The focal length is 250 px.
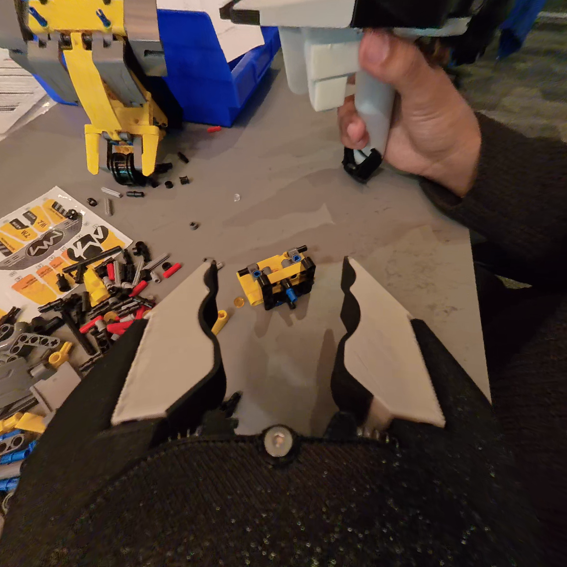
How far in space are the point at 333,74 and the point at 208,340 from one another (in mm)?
183

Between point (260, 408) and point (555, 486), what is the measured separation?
158 millimetres

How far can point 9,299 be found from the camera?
0.638 feet

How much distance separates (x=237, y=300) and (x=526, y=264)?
0.903ft

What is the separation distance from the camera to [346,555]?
0.125ft

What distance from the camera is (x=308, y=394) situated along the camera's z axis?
159 mm

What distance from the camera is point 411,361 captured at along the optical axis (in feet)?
0.245

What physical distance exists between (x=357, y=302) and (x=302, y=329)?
88mm

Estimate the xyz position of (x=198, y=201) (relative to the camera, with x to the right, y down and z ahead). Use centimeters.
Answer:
(-8.6, -8.4, 24.9)

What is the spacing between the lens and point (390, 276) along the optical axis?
0.204 meters

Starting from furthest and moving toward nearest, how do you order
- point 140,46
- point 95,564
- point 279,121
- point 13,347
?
1. point 279,121
2. point 140,46
3. point 13,347
4. point 95,564

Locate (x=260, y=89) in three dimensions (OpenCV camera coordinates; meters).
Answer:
(-0.033, -0.284, 0.362)

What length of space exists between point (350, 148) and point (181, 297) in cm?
20.4

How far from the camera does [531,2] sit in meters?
1.238

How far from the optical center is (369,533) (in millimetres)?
40

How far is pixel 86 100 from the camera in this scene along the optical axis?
205mm

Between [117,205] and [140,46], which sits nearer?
[140,46]

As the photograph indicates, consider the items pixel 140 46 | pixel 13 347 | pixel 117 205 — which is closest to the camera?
pixel 13 347

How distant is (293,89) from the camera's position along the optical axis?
204 mm

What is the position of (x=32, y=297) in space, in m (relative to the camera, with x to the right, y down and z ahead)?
(-0.200, 0.011, 0.195)

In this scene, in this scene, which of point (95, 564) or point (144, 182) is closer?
point (95, 564)

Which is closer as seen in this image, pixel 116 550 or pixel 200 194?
pixel 116 550

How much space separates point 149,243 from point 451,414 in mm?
239
